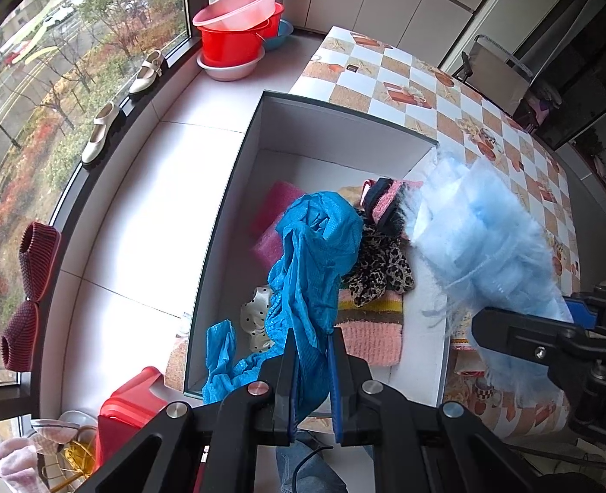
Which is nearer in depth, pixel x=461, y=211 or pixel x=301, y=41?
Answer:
Pixel x=461, y=211
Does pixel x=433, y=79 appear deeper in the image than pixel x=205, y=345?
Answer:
Yes
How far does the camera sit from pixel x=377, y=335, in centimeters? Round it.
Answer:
25 centimetres
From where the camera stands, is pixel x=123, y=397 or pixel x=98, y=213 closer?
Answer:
Pixel x=123, y=397
